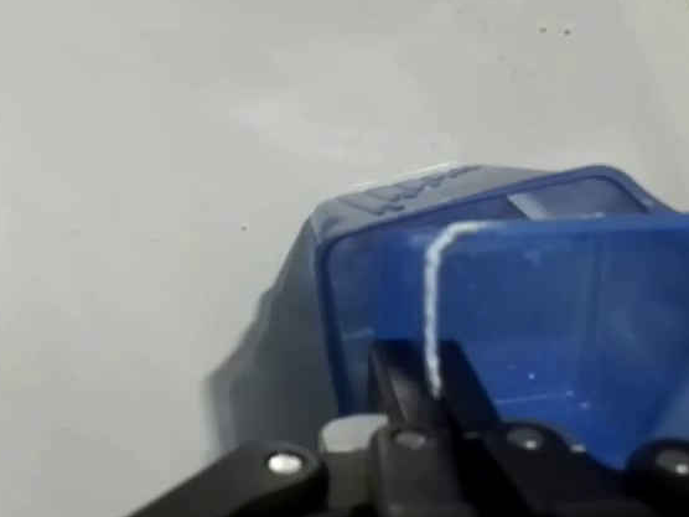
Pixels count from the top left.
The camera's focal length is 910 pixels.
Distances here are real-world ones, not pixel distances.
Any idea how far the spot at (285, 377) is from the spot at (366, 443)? ~0.13 m
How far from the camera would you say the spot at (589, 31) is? ~0.26 m
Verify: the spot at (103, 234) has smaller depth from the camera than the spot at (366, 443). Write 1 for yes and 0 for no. 0
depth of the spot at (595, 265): ~0.18 m
